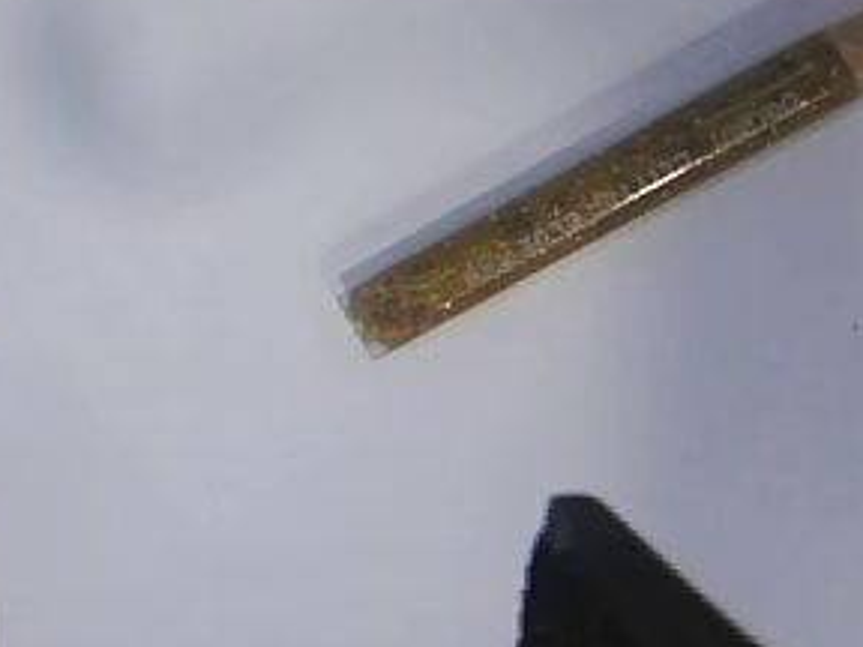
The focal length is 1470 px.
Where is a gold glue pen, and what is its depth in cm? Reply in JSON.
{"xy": [771, 103], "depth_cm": 25.8}
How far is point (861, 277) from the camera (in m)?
0.28
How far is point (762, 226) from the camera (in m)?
0.28
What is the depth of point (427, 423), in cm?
28.8
